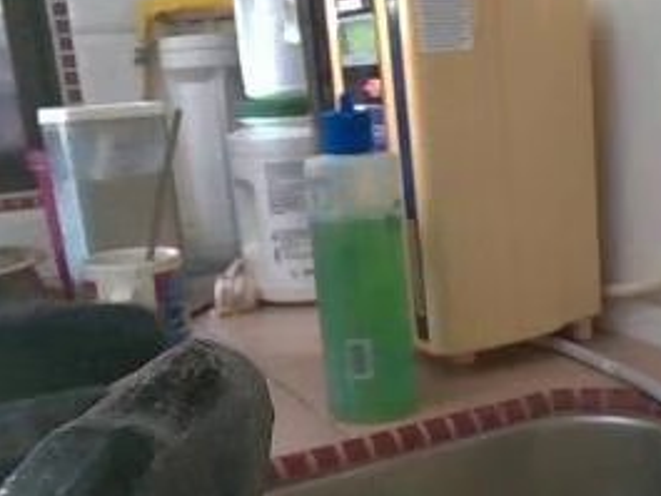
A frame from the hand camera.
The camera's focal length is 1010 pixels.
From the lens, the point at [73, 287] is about 1.028 m away.
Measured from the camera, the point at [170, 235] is 1.015 m away.
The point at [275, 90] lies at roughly 0.973 m from the camera.
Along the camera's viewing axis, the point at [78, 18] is 1.176 m out.
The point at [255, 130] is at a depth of 0.975 m.
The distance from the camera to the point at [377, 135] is 0.735 m.
